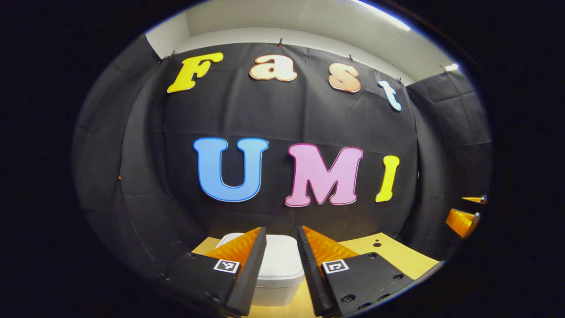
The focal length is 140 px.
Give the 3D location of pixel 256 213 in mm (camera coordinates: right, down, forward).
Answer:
(-120, 264, 607)

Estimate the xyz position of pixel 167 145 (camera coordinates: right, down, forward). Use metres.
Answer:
(-0.557, -0.099, 0.509)

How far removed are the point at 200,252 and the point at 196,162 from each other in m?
0.511

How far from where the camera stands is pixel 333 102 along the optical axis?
1.916 feet

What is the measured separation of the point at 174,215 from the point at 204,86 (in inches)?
31.14

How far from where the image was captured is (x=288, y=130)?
0.579 metres

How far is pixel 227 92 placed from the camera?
0.530m

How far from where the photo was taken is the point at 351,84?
1.914 feet

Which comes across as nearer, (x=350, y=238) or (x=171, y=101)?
(x=171, y=101)

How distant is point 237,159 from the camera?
0.566 meters

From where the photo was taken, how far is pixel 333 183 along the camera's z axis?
0.605 meters

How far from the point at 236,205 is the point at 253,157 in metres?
0.267

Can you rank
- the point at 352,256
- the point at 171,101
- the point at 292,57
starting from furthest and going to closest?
the point at 292,57 → the point at 171,101 → the point at 352,256

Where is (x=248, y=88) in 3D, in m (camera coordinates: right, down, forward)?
(-0.155, -0.389, 0.547)

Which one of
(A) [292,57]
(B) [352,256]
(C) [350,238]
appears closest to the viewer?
(B) [352,256]

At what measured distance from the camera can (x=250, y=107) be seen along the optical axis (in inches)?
21.90

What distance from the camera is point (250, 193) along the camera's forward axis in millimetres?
584

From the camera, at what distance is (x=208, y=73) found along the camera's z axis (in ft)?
1.643

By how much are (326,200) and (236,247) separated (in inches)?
23.48

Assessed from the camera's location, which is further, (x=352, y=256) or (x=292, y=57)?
(x=292, y=57)

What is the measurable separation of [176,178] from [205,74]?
61.0 cm

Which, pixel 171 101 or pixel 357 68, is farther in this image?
pixel 357 68

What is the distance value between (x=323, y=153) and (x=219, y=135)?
0.457 m
